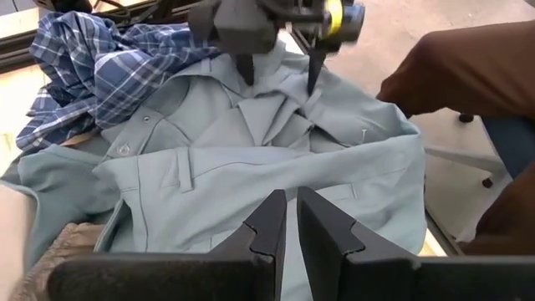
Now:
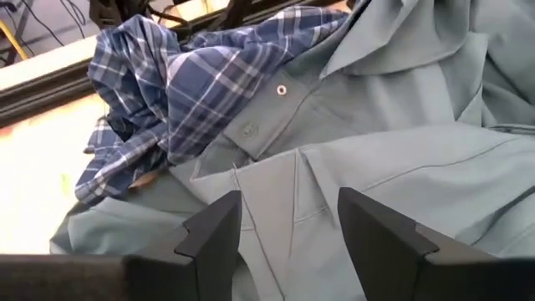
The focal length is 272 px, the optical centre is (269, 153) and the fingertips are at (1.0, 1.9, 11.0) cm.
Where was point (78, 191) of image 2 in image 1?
[19, 141]
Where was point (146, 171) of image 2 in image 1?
[80, 132]
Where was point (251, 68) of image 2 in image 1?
[157, 71]
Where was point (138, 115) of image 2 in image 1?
[74, 88]
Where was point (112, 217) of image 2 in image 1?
[59, 158]
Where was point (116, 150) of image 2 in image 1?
[53, 114]
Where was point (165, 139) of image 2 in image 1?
[93, 108]
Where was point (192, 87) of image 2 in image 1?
[113, 78]
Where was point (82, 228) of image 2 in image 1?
[32, 166]
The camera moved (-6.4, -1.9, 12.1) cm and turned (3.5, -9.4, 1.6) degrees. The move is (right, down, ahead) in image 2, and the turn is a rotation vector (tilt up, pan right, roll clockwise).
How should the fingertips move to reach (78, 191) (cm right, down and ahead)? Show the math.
Match in image 1: (19, 141)
Lens distortion: small
Without the rotation = (19, 141) rotated by (-3.5, 9.4, -1.6) degrees = (91, 164)
Parallax in y = 164 - 191 = -27 px
Pixels from centre = 164 - 153 = 11 px
Depth = (focal length · move down - pixels from centre · move ahead) / parallax = (272 · (-1.9) - 11 · 12.1) / (-27) = (-516.8 - 133.1) / (-27) = -649.9 / (-27) = 24.1 cm
Right of the camera ≈ -17.1 cm
Down from the camera ≈ 3.5 cm
From the fingertips = (right, down, depth) - fingertips = (-17.1, 3.5, 24.1) - (1.0, 1.9, 11.0) = (-18.1, 1.6, 13.1) cm
Between the fingers? no
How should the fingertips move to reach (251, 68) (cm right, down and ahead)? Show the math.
Match in image 1: (157, 71)
Lens distortion: small
Without the rotation = (157, 71) rotated by (-3.5, 9.4, -1.6) degrees = (206, 95)
Parallax in x = 206 - 251 = -45 px
Pixels from centre = 206 - 269 = -63 px
Depth = (focal length · move right - pixels from centre · move ahead) / parallax = (272 · (-6.4) - (-63) · 12.1) / (-45) = (-1740.8 - (-762.3)) / (-45) = -978.5 / (-45) = 21.7 cm
Right of the camera = (x - centre x) · depth / focal length = (251 - 269) · 21.7 / 272 = -1.4 cm
Down from the camera = (y - centre y) · depth / focal length = (68 - 153) · 21.7 / 272 = -6.8 cm
From the fingertips = (right, down, depth) - fingertips = (-1.4, -6.8, 21.7) - (1.0, 1.9, 11.0) = (-2.4, -8.7, 10.7) cm
Between the fingers? no
